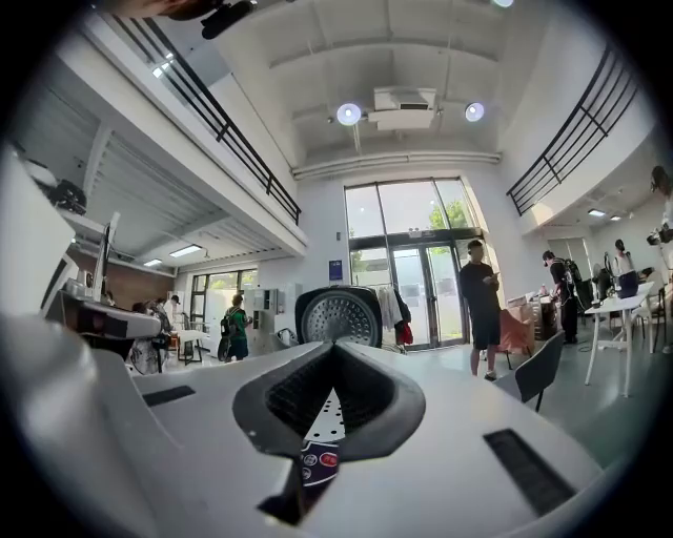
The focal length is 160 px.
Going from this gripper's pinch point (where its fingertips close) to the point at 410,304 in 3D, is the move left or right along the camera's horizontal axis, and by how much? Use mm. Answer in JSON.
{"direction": "right", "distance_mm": 1627}

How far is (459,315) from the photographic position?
2.927 meters

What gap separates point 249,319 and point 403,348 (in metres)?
3.226

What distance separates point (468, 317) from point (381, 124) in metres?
4.837

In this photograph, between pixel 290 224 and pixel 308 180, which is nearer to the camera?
pixel 290 224

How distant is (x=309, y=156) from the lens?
431.7 cm

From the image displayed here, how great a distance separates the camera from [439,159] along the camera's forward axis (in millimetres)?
3322

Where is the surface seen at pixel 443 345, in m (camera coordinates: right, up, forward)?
(2.312, -1.714, 2.848)

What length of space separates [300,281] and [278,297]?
635 mm

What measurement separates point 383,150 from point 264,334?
5.471 metres

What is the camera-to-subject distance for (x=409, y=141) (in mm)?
3687

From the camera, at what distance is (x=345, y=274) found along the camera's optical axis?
3403mm

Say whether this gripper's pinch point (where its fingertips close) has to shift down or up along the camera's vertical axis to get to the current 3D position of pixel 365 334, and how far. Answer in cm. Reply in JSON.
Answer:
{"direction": "down", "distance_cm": 13.8}

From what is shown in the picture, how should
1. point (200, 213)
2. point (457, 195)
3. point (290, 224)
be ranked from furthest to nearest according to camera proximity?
point (457, 195) → point (290, 224) → point (200, 213)

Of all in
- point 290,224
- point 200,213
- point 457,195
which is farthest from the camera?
point 457,195

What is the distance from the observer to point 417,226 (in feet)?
11.738

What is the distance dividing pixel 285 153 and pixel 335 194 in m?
1.743

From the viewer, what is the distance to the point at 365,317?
42.3 cm

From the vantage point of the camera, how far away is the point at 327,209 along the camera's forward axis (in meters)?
3.909

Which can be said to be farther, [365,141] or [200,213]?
[365,141]

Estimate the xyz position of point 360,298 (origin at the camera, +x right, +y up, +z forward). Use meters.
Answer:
(0.066, -0.091, 0.429)

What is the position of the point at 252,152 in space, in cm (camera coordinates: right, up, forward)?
(-140.3, 191.0, 216.8)

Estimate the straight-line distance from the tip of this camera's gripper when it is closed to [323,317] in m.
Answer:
0.364

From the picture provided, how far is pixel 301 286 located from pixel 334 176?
10.321ft

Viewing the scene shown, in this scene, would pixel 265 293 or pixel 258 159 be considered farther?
pixel 265 293

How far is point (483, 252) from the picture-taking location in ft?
4.865

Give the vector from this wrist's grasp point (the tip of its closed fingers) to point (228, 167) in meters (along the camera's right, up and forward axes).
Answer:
(-1.212, 1.172, 1.325)
